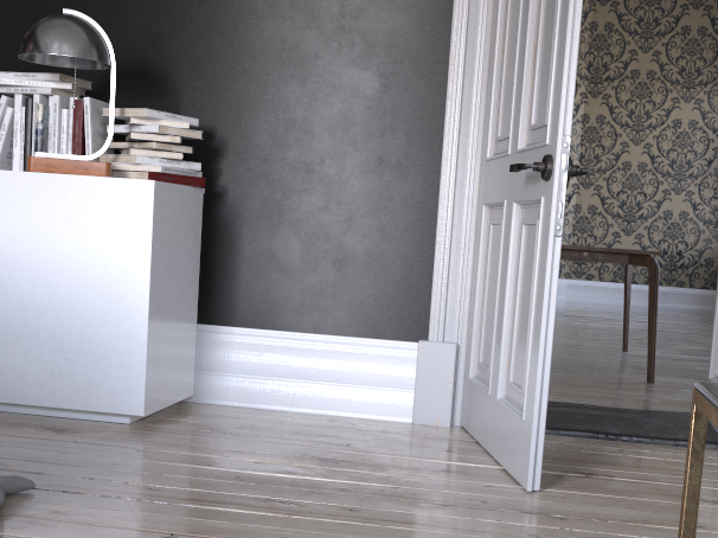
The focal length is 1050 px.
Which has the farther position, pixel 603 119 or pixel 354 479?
pixel 603 119

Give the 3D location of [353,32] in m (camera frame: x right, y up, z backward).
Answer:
(-0.02, 0.94, -4.26)

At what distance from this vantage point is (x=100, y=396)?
149 inches

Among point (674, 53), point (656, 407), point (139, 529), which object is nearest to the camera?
point (139, 529)

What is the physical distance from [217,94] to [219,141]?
0.62ft

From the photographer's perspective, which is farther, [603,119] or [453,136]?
[603,119]

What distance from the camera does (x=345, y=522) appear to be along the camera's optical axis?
272 cm

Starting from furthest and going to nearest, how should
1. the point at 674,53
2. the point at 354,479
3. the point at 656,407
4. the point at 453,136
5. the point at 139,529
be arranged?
the point at 674,53 > the point at 656,407 > the point at 453,136 > the point at 354,479 > the point at 139,529

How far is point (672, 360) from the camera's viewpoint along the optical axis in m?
7.30

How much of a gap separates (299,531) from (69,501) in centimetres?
63

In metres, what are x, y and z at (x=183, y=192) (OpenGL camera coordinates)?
(-0.66, 0.29, -4.03)

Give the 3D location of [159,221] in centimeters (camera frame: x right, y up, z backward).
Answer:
(-71, 17, -380)

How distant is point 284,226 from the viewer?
433cm

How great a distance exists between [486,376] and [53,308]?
160 centimetres

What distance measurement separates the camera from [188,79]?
14.4ft

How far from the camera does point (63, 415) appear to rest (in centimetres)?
387

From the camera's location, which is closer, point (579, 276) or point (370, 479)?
point (370, 479)

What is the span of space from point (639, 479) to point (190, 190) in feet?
6.53

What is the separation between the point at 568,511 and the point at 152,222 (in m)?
1.75

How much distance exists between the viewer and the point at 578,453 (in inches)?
151

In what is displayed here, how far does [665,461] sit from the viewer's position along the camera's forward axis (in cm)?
378

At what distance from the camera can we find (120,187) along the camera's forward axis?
3.75 meters

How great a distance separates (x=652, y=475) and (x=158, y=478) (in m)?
1.66
